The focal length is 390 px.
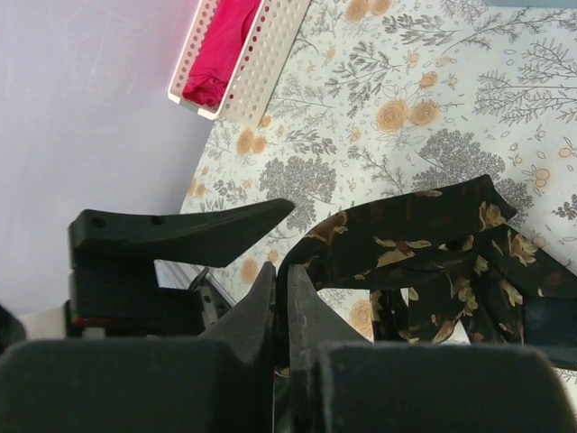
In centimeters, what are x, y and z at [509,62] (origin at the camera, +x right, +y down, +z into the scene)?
(21.5, -14.9, 37.8)

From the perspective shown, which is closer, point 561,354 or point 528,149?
point 561,354

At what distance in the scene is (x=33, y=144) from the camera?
63.1 cm

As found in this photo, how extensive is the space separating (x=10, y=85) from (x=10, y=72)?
1.8 centimetres

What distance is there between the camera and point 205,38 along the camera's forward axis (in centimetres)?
70.9

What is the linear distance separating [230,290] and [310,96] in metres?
0.32

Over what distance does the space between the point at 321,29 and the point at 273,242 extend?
0.32 metres

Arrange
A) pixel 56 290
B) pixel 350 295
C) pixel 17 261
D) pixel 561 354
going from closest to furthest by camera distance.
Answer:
1. pixel 561 354
2. pixel 350 295
3. pixel 17 261
4. pixel 56 290

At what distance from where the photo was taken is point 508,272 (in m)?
0.34

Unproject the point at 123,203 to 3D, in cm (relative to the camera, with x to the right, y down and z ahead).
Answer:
(-32.5, -2.6, 76.3)

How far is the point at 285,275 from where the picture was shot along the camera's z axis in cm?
12.7

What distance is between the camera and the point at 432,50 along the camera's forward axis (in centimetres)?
44.1

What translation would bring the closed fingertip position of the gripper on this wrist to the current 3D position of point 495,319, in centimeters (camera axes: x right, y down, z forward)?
(18.4, 7.1, 19.3)

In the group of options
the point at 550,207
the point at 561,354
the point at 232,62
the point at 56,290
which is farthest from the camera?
the point at 56,290

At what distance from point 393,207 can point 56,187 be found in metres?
0.67

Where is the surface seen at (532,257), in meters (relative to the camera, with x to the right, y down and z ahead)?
(0.205, 0.035, 0.325)

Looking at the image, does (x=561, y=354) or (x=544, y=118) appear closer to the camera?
(x=561, y=354)

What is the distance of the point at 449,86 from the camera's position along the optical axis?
0.42m

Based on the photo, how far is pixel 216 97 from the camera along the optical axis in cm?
67.5

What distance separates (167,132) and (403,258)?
0.67 m

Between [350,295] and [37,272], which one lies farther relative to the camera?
[37,272]

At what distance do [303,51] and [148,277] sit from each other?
482mm

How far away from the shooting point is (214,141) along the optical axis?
28.86 inches

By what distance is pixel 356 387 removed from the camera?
0.03 meters

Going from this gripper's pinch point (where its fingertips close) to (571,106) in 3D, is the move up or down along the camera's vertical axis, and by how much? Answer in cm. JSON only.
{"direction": "up", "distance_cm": 11.5}

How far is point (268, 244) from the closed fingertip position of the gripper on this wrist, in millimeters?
430

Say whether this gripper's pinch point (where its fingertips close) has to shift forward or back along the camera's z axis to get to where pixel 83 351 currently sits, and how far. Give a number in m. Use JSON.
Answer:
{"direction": "back", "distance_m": 0.116}
